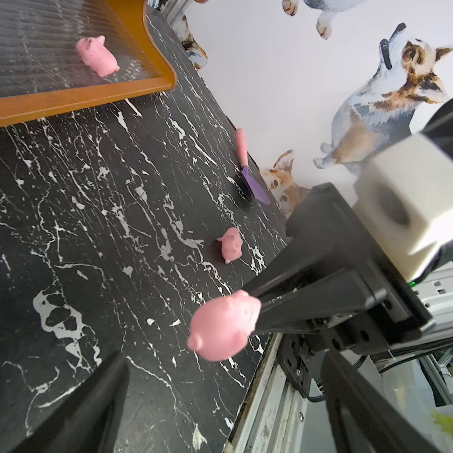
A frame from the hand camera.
Query: Would the pink pig @ <225, 319> remain out ahead of the end effector after it moves 4.1 cm forward?
Result: No
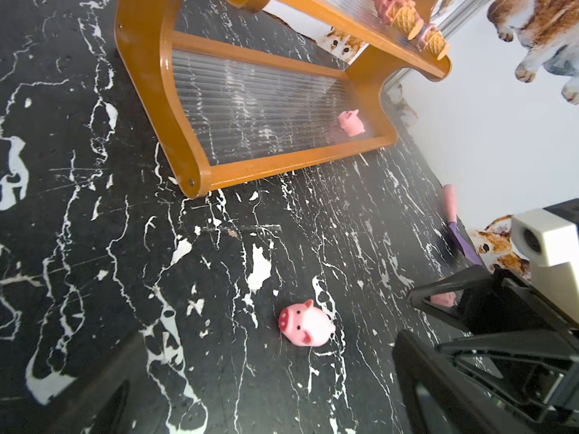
Query: Would the pink pig @ <306, 325> remain out ahead of the end effector after it moves 6 cm forward?
Result: Yes
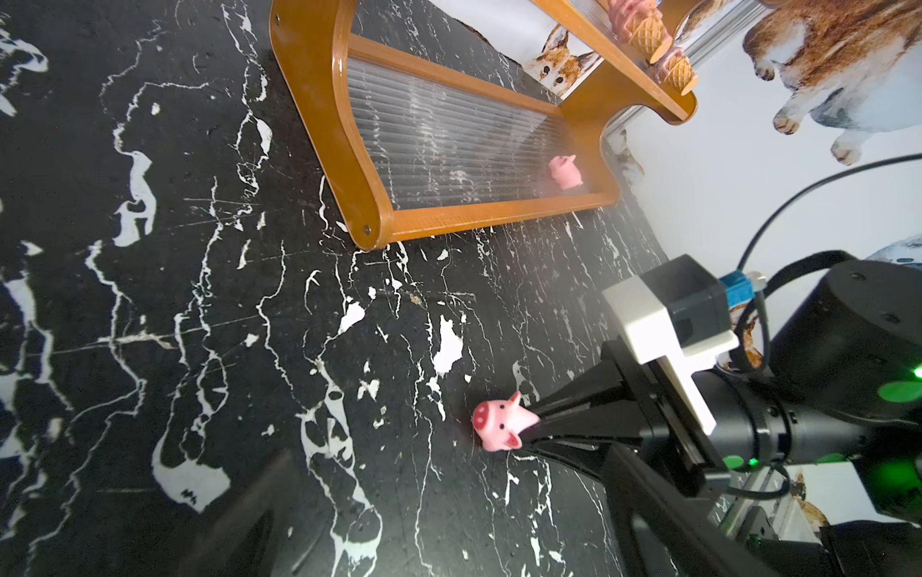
Query: Would the pink pig @ <501, 419> remain out ahead of the end effector after it moves 4 cm forward?
Result: Yes
